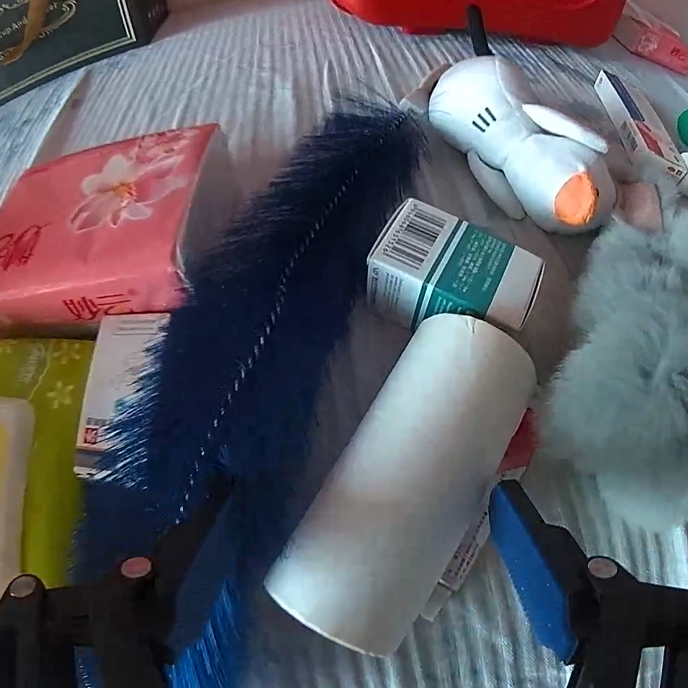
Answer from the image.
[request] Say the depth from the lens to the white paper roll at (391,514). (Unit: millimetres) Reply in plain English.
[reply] In this image, the depth of the white paper roll at (391,514) is roughly 107 millimetres.
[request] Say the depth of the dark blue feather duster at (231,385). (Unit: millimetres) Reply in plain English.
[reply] In this image, the depth of the dark blue feather duster at (231,385) is roughly 128 millimetres.
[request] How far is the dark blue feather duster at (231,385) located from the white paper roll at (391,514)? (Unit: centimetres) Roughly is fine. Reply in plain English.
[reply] Measured in 3D, the distance from the dark blue feather duster at (231,385) to the white paper roll at (391,514) is 6 centimetres.
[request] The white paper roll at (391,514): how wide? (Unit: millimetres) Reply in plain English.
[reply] A gripper closing on the white paper roll at (391,514) needs an opening of about 44 millimetres.
